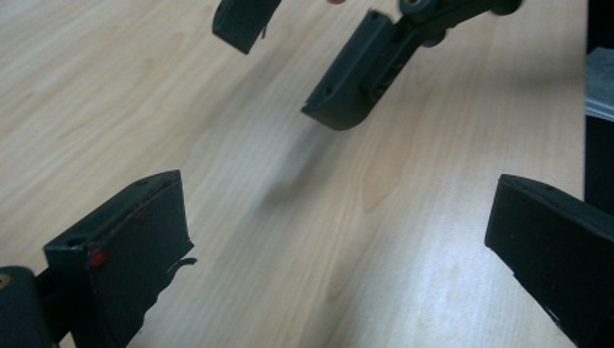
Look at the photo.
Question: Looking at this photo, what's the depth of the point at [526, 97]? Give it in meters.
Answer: 0.256 meters from the camera.

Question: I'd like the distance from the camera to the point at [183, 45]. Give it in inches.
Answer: Estimated at 11.4 inches.

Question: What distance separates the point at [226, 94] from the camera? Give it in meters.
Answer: Depth: 0.255 meters.

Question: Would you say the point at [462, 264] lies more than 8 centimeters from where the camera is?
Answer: yes

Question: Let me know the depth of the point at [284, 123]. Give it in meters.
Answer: Its depth is about 0.239 meters.

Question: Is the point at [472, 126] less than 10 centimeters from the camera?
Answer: no

